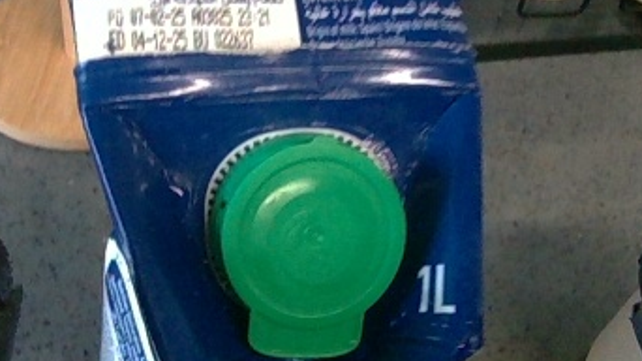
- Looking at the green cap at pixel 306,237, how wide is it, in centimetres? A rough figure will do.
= 3
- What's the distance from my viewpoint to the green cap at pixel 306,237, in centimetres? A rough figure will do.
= 11
